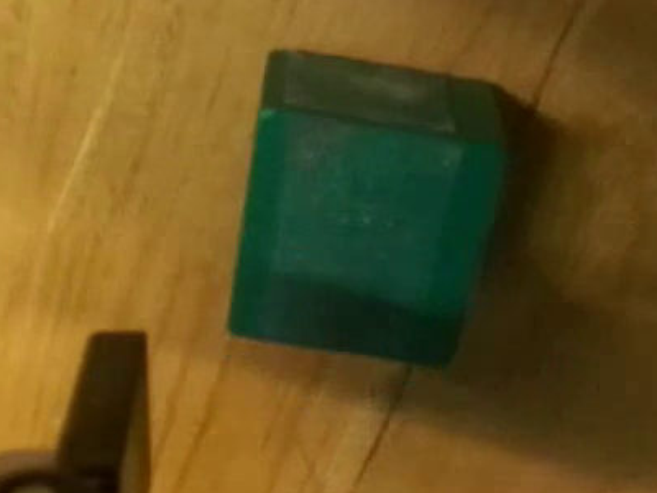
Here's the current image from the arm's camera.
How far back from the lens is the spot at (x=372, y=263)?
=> 17.6 centimeters
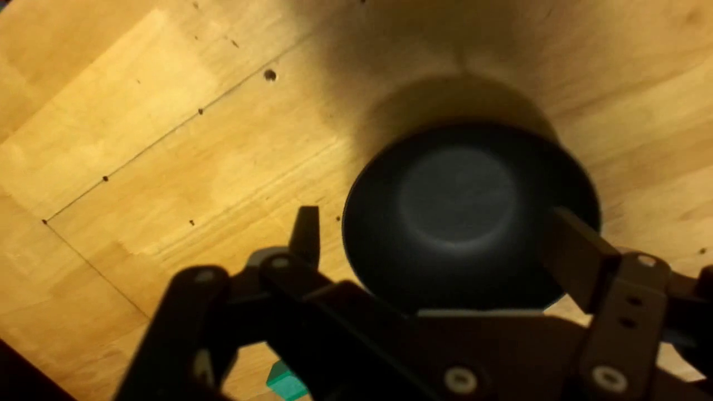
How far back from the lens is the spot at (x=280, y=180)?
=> 35.1 centimeters
